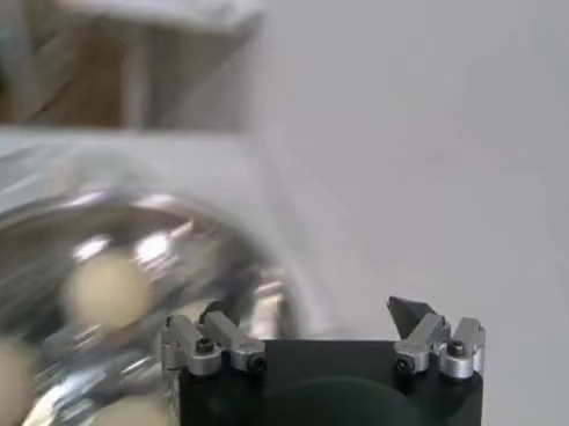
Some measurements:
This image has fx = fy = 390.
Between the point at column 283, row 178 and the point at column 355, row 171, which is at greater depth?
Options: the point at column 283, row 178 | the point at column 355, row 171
the point at column 283, row 178
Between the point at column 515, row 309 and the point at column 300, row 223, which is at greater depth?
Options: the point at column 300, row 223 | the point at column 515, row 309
the point at column 300, row 223
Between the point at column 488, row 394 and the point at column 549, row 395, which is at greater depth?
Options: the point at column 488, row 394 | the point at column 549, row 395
the point at column 488, row 394
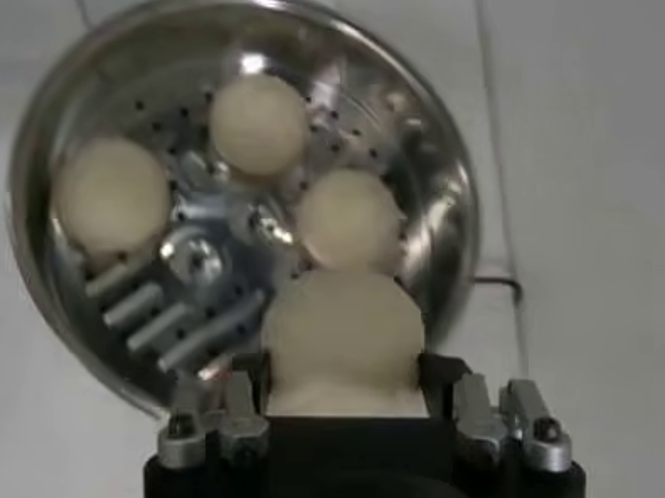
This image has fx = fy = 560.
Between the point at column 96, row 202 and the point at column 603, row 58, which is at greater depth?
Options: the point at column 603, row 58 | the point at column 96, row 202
the point at column 603, row 58
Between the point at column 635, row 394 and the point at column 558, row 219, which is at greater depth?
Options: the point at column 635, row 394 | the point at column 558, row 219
the point at column 558, row 219
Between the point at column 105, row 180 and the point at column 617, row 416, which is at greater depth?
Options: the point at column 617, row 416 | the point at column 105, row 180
the point at column 617, row 416
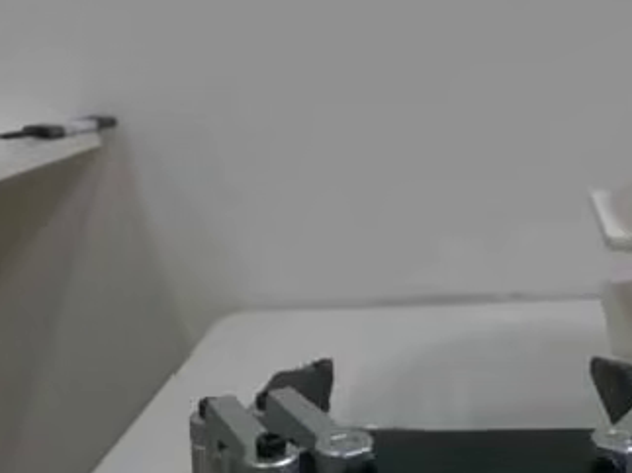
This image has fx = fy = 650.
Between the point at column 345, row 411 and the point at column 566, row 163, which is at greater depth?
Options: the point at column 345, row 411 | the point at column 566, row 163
the point at column 566, row 163
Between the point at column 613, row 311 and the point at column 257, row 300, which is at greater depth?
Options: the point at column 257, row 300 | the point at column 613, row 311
the point at column 257, row 300
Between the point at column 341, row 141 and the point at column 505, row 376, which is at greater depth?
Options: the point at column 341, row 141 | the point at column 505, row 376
the point at column 341, row 141
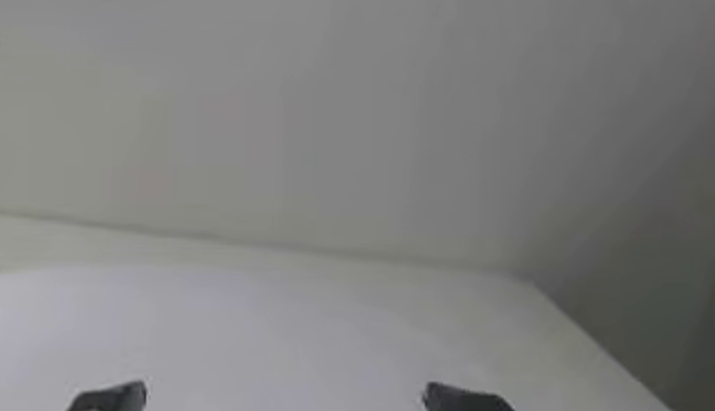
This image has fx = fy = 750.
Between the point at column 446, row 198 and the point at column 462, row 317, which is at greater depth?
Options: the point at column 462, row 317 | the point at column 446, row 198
the point at column 446, row 198
